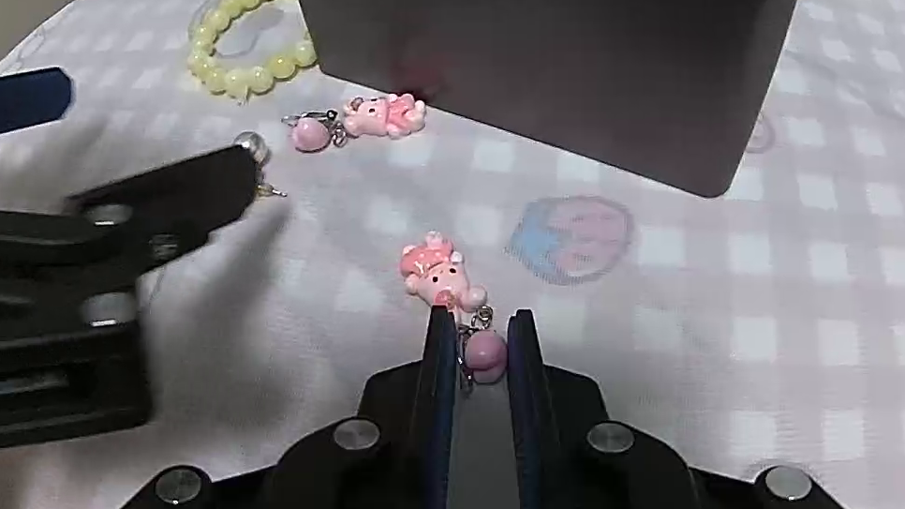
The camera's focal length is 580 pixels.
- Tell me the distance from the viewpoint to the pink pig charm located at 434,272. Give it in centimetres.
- 13.9 centimetres
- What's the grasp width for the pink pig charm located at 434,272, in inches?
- 0.6 inches
